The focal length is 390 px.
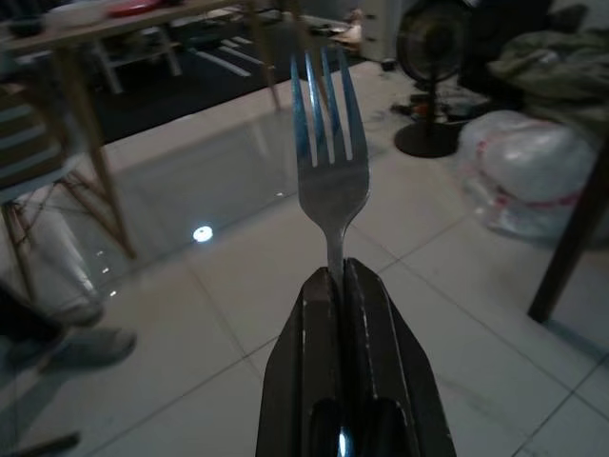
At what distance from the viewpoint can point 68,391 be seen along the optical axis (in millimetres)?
988

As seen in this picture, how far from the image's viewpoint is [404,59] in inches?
59.17

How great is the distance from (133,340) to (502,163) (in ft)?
3.86

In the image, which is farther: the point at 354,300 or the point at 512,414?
the point at 512,414

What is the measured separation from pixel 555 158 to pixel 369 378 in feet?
3.96

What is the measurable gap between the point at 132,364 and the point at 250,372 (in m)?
0.33

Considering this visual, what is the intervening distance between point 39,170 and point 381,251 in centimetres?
98.7

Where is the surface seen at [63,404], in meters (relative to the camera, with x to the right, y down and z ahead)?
(-0.608, 0.438, 0.964)

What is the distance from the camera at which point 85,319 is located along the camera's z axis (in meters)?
1.13

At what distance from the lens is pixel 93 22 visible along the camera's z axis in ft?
3.73

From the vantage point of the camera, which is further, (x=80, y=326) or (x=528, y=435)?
(x=80, y=326)

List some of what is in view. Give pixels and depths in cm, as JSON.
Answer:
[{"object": "metal fork", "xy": [327, 167], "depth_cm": 12.6}]

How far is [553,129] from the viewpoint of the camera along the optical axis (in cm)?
109.2

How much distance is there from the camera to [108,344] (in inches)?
40.63

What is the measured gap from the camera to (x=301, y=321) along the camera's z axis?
80 millimetres

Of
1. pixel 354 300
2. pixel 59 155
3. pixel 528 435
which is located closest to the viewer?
pixel 354 300

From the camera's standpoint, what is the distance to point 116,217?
1353mm

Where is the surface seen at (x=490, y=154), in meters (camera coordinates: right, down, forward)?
(0.562, -0.226, 1.200)
